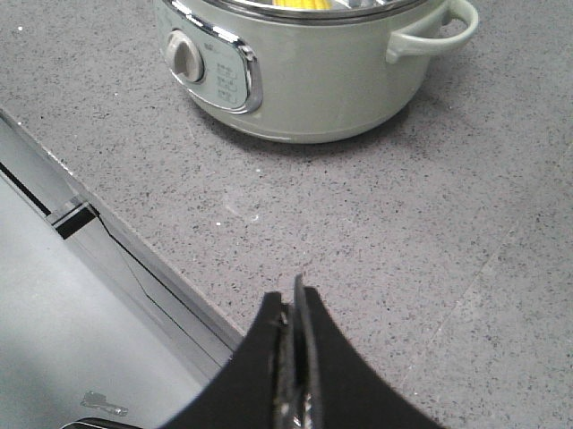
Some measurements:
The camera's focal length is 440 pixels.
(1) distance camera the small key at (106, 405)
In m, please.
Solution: 0.985 meters.
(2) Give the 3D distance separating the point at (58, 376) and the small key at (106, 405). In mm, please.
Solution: 136 millimeters.
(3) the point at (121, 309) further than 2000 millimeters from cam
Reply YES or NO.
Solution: NO.
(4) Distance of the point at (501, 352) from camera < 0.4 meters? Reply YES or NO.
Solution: YES.
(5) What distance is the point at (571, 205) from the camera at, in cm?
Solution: 37.7 centimeters.
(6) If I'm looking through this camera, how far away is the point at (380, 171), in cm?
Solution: 39.1 centimeters.
